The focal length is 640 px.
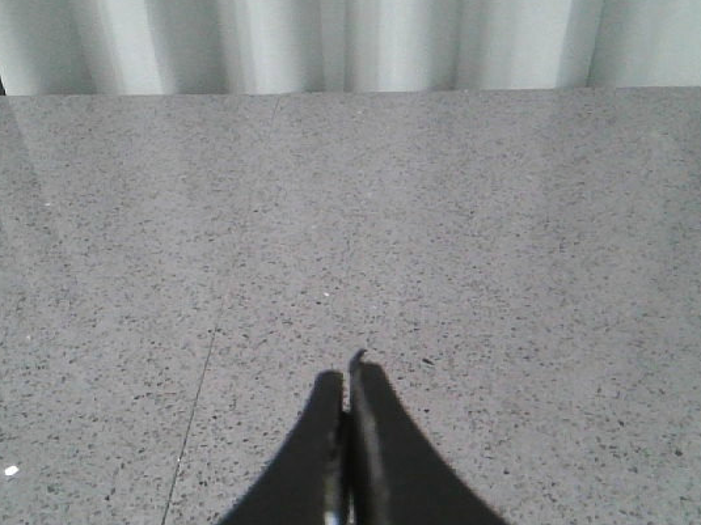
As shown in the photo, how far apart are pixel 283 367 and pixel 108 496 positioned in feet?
0.349

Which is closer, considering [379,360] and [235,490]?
[235,490]

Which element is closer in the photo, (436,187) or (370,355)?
(370,355)

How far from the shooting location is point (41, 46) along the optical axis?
63.3cm

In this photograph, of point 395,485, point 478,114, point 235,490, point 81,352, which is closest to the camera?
point 395,485

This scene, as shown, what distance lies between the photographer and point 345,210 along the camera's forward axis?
477 mm

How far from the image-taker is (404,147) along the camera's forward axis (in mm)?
551

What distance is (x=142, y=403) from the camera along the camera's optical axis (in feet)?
1.115

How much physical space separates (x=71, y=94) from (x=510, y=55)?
45.6cm

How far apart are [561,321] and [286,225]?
0.197m

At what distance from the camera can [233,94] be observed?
0.640 metres

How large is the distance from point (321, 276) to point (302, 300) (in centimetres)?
2.5

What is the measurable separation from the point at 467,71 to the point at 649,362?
1.301 feet

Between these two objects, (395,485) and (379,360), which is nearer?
(395,485)

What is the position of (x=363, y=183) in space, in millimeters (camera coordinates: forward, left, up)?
(505, -10, 62)

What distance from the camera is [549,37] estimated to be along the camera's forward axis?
0.618 meters

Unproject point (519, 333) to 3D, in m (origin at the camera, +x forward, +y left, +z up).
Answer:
(0.377, -0.097, -0.041)

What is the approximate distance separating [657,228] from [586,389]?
16.8 cm

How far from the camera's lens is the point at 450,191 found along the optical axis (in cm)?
49.5

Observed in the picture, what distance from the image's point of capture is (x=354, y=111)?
1.983 feet

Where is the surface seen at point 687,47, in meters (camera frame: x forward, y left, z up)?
(0.627, -0.325, 0.208)

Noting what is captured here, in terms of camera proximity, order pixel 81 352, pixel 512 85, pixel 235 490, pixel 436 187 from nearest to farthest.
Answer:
pixel 235 490 < pixel 81 352 < pixel 436 187 < pixel 512 85

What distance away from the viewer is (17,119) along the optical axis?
0.599m
